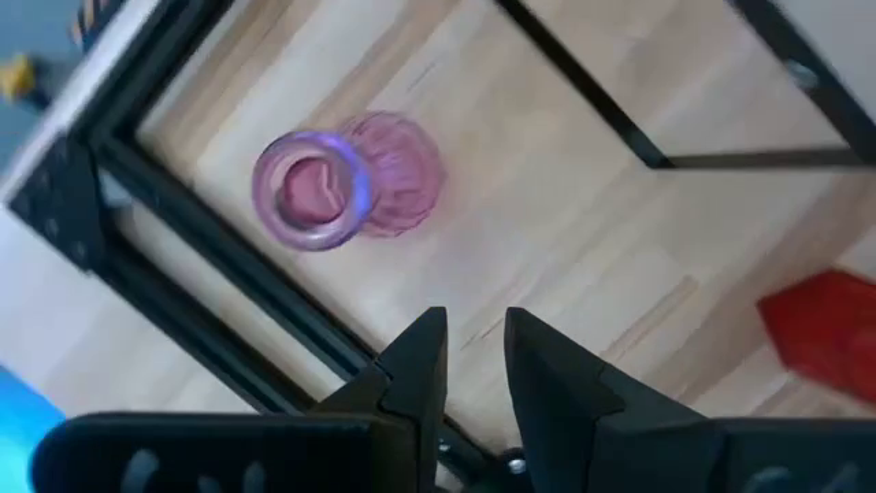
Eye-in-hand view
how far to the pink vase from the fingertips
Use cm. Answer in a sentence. It's 5.5 cm.
